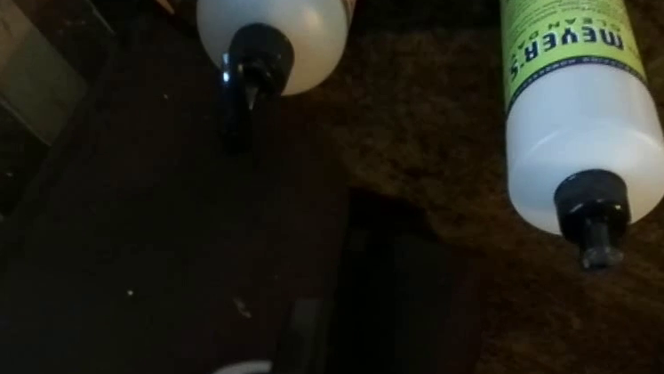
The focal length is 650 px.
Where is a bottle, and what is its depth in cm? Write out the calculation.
Position in the image: (589, 158)
Endpoints: (506, 102), (650, 96)
Span in pixels = √((650 - 506)² + (102 - 96)²) = 144 px
Actual span ≈ 5.7 cm
Distance = focal length · actual span / span in pixels = 650 · 5.7 / 144 = 25.7 cm
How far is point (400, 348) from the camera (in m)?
0.42
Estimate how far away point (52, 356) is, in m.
0.23
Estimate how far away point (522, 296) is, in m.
0.60
